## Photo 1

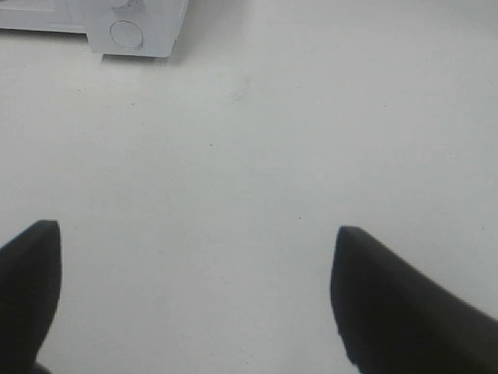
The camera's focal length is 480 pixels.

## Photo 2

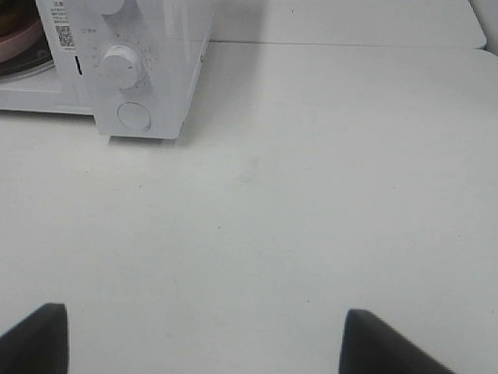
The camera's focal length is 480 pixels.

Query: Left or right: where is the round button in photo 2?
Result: Left.
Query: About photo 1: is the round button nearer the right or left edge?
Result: Left.
